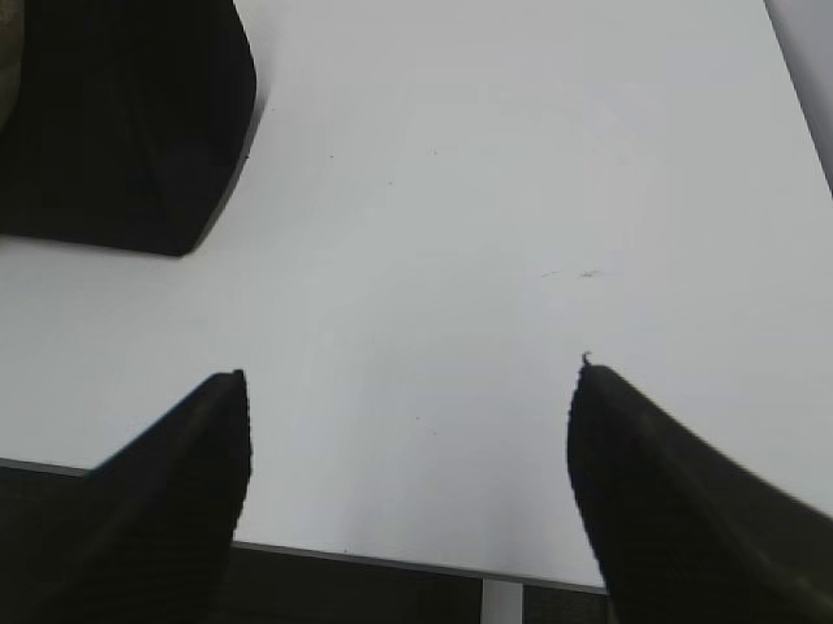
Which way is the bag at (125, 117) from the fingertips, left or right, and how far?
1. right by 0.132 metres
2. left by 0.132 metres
2
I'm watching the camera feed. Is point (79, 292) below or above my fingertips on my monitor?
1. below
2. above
2
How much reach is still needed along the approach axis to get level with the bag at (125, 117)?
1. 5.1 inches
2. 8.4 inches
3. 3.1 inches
2
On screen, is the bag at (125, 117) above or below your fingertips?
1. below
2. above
2
